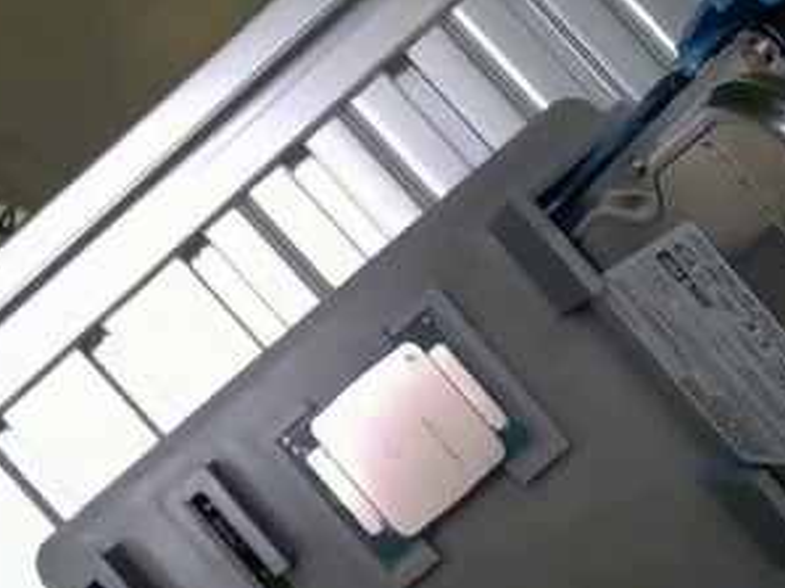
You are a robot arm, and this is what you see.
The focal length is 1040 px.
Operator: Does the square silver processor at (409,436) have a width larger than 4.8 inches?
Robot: no
